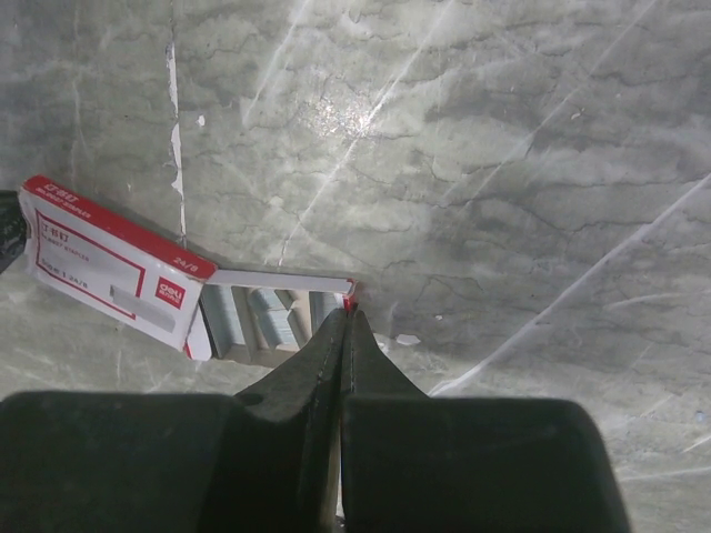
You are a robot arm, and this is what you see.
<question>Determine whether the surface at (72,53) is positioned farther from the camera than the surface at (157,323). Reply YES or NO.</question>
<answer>NO.</answer>
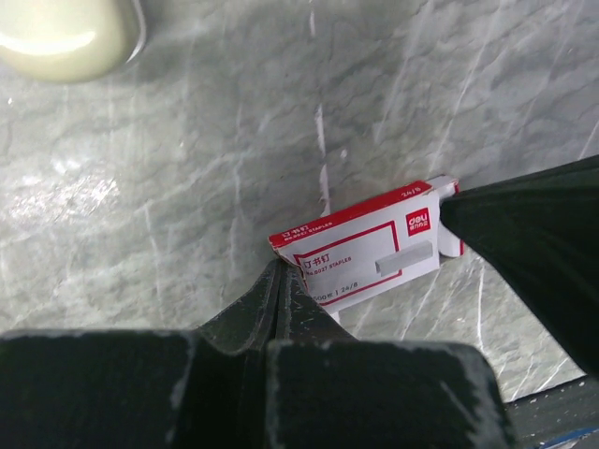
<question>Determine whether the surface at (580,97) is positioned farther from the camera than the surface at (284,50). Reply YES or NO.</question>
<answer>YES.</answer>
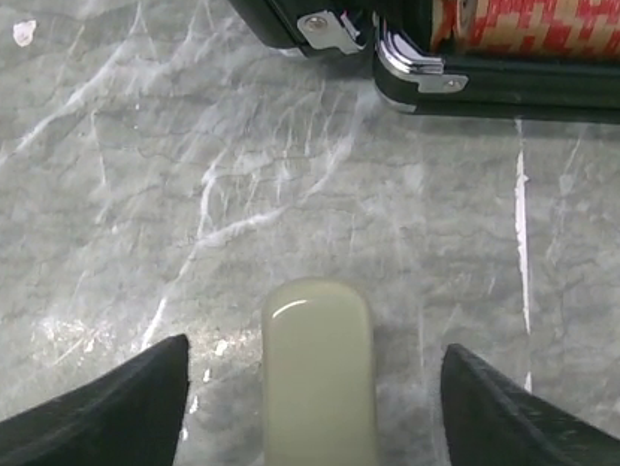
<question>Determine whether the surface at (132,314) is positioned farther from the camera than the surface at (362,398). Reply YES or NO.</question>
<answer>YES.</answer>
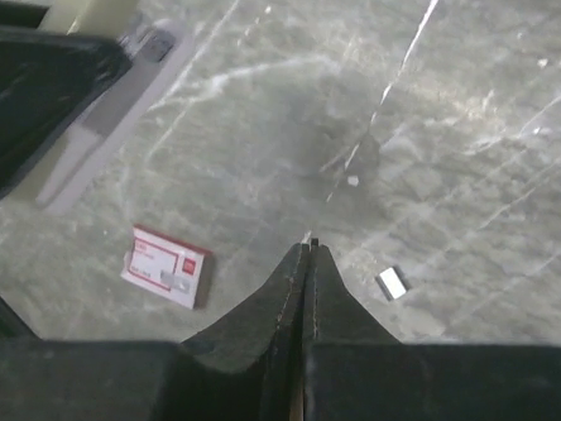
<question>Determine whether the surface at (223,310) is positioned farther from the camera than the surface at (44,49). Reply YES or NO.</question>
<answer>YES.</answer>
